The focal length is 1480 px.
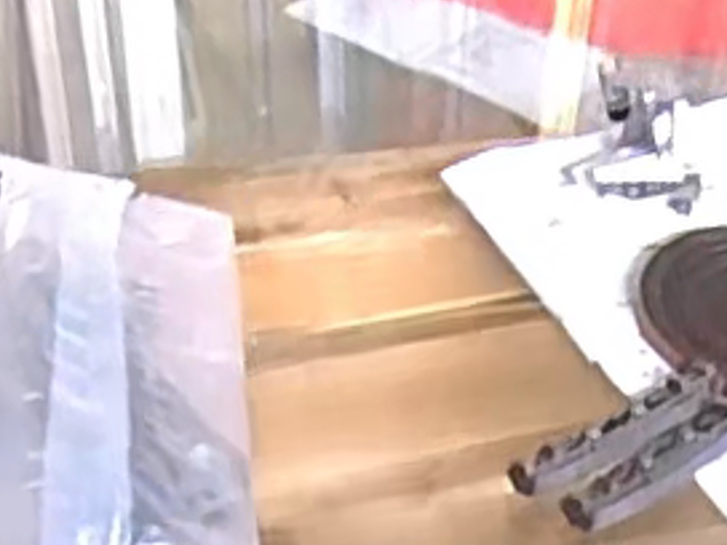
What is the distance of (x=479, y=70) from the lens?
96.4 cm

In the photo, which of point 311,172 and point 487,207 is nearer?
point 487,207

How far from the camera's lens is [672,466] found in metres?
0.37

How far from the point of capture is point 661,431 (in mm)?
382

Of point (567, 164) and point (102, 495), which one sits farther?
point (567, 164)

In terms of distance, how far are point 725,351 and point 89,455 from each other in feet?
0.58

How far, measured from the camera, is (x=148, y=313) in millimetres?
403

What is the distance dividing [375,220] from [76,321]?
0.510 ft

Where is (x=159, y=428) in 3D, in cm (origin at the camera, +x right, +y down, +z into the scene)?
(-4.9, 3.8, 36.0)

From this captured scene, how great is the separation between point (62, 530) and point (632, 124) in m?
0.24

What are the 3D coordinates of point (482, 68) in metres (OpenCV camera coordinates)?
(0.078, -0.134, 0.971)

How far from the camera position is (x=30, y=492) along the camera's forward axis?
328 mm

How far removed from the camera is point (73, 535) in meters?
0.32

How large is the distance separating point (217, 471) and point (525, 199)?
156mm

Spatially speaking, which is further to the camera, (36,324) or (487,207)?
(487,207)

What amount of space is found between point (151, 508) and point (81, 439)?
2.4 centimetres

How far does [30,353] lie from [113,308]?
1.30 inches

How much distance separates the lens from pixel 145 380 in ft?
1.23

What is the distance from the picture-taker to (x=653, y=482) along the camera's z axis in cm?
37.0

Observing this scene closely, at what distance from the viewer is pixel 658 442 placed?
0.38 m

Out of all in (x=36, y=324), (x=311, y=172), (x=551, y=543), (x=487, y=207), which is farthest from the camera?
(x=551, y=543)

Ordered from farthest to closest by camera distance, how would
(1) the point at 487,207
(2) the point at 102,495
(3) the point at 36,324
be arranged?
(1) the point at 487,207, (3) the point at 36,324, (2) the point at 102,495

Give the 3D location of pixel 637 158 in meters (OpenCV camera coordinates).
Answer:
(0.090, -0.037, 0.481)
